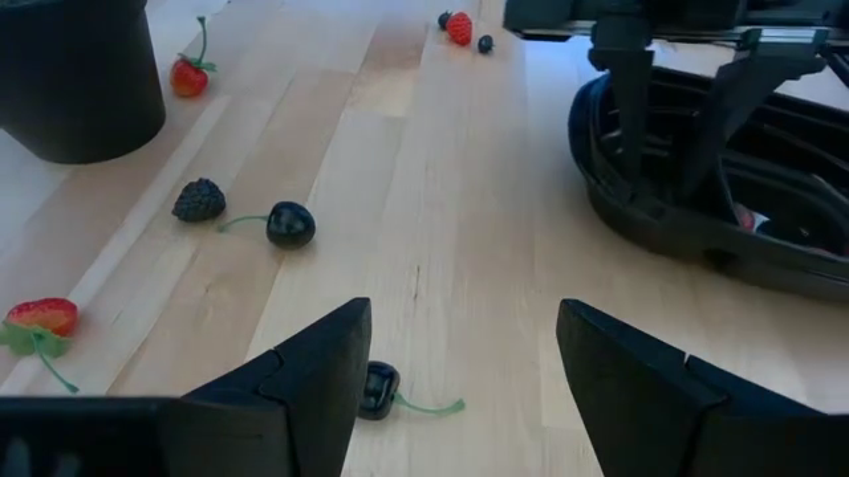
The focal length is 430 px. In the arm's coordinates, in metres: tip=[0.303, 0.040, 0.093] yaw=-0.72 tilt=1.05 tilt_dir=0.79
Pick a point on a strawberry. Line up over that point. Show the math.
Strawberry: pixel (39, 318)
Spot straight below the gripper: (428, 434)
Gap right in the image ≈ -0.168 m
Gap up in the image ≈ 0.036 m
Image right, in the arm's axes = (cos(yaw), sin(yaw)) = (cos(-0.72), sin(-0.72)) = (0.752, -0.659)
Image up, in the arm's axes = (-sin(yaw), cos(yaw)) = (0.659, 0.752)
Move = gap right * image right + gap up * image up = -0.168 * (0.752, -0.659) + 0.036 * (0.659, 0.752) = (-0.103, 0.138) m
Target = tip + move = (0.303, 0.040) + (-0.103, 0.138) = (0.200, 0.178) m
Distance to move = sqrt((-0.103)^2 + 0.138^2) = 0.172 m
Lined up before the move (within 0.02 m)? 0.172 >= 0.02, so no
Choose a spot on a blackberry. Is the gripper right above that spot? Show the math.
Blackberry: pixel (196, 200)
Spot straight below the gripper: (428, 434)
Gap right in the image ≈ -0.127 m
Gap up in the image ≈ 0.110 m
Image right, in the arm's axes = (cos(yaw), sin(yaw)) = (cos(-0.72), sin(-0.72)) = (0.752, -0.659)
Image up, in the arm's axes = (-sin(yaw), cos(yaw)) = (0.659, 0.752)
Move = gap right * image right + gap up * image up = -0.127 * (0.752, -0.659) + 0.110 * (0.659, 0.752) = (-0.023, 0.166) m
Target = tip + move = (0.303, 0.040) + (-0.023, 0.166) = (0.280, 0.206) m
Distance to move = sqrt((-0.023)^2 + 0.166^2) = 0.168 m
Lined up (within 0.02 m)? 0.168 >= 0.02, so no
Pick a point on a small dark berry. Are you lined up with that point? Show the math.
Small dark berry: pixel (484, 43)
Spot straight below the gripper: (428, 434)
Gap right in the image ≈ 0.050 m
Gap up in the image ≈ 0.327 m
Image right, in the arm's axes = (cos(yaw), sin(yaw)) = (cos(-0.72), sin(-0.72)) = (0.752, -0.659)
Image up, in the arm's axes = (-sin(yaw), cos(yaw)) = (0.659, 0.752)
Move = gap right * image right + gap up * image up = 0.050 * (0.752, -0.659) + 0.327 * (0.659, 0.752) = (0.253, 0.213) m
Target = tip + move = (0.303, 0.040) + (0.253, 0.213) = (0.556, 0.253) m
Distance to move = sqrt(0.253^2 + 0.213^2) = 0.331 m
Lined up (within 0.02 m)? 0.331 >= 0.02, so no
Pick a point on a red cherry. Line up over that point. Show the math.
Red cherry: pixel (189, 76)
Spot straight below the gripper: (428, 434)
Gap right in the image ≈ -0.170 m
Gap up in the image ≈ 0.226 m
Image right, in the arm's axes = (cos(yaw), sin(yaw)) = (cos(-0.72), sin(-0.72)) = (0.752, -0.659)
Image up, in the arm's axes = (-sin(yaw), cos(yaw)) = (0.659, 0.752)
Move = gap right * image right + gap up * image up = -0.170 * (0.752, -0.659) + 0.226 * (0.659, 0.752) = (0.021, 0.282) m
Target = tip + move = (0.303, 0.040) + (0.021, 0.282) = (0.324, 0.322) m
Distance to move = sqrt(0.021^2 + 0.282^2) = 0.283 m
Lined up before the move (within 0.02 m)? 0.283 >= 0.02, so no
